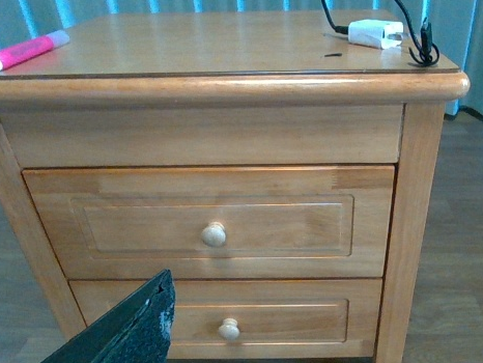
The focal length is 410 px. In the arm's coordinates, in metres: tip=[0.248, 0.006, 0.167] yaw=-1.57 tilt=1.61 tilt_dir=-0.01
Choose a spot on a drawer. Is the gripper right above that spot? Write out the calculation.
Drawer: pixel (216, 223)
Going straight down, the gripper lands: below the image
Error right in the image ≈ -0.103 m
Error up in the image ≈ 0.290 m
Image right, in the arm's axes = (cos(yaw), sin(yaw)) = (cos(-1.57), sin(-1.57)) = (0.001, -1.000)
Image up, in the arm's axes = (-sin(yaw), cos(yaw)) = (1.000, 0.001)
Move = error right × image right + error up × image up = -0.103 × (0.001, -1.000) + 0.290 × (1.000, 0.001) = (0.290, 0.103) m
New position = tip + move = (0.248, 0.006) + (0.290, 0.103) = (0.538, 0.109) m
Length of the move = √(0.290² + 0.103²) = 0.308 m
Lined up (within 0.02 m)? 0.308 ≥ 0.02, so no
